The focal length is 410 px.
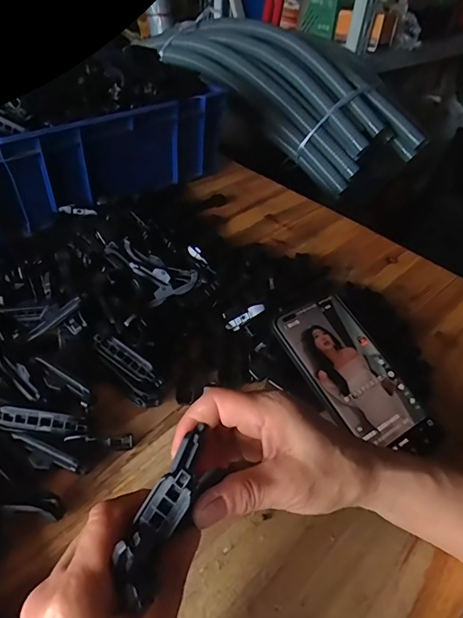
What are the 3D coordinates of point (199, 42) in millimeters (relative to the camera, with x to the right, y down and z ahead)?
(-62, -521, 796)

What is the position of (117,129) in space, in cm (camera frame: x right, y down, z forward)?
(-14.2, -22.3, 50.7)

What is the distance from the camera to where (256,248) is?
1.658 feet

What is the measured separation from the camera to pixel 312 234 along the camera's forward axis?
1.843 feet

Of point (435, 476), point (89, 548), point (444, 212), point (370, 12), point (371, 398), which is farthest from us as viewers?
point (444, 212)

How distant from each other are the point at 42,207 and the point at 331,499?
1.521 ft

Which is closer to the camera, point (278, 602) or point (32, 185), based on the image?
point (278, 602)

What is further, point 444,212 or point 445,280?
point 444,212

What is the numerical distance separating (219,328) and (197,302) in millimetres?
35

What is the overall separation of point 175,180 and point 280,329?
0.361m

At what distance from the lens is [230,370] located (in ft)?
1.257

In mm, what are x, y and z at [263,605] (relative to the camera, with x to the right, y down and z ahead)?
(21, 191, 263)

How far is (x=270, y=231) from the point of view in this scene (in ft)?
1.853

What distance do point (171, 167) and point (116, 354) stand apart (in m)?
0.349

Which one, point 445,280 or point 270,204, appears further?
point 270,204

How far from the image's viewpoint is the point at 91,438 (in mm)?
322

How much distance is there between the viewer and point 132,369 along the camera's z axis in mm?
360

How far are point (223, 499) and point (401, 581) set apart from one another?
15.9 cm

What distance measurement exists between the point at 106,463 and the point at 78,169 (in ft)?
1.189

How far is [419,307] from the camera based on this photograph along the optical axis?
47.4cm

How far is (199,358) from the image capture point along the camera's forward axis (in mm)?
390

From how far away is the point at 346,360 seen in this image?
1.196 ft

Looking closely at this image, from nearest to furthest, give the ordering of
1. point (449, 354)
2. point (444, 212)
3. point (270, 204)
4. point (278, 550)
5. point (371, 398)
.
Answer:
point (278, 550) < point (371, 398) < point (449, 354) < point (270, 204) < point (444, 212)
